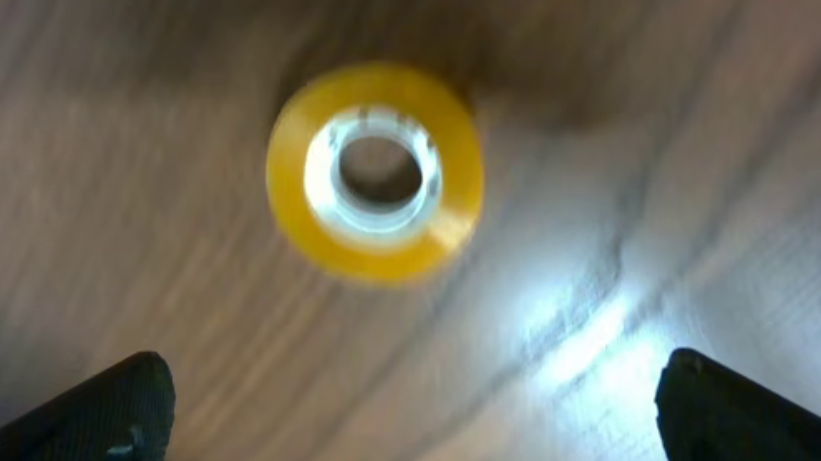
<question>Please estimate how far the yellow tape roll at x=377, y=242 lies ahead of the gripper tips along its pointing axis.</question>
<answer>Roughly 5.2 centimeters ahead of the tips.</answer>
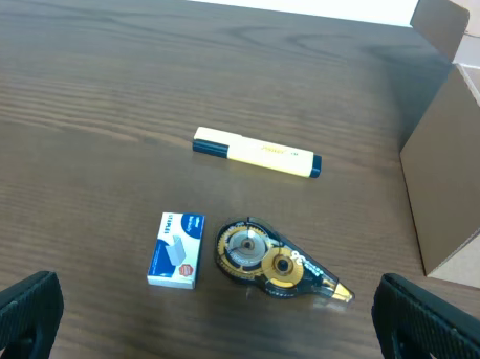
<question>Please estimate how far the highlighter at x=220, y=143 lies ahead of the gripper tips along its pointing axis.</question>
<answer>Roughly 21.7 centimeters ahead of the tips.</answer>
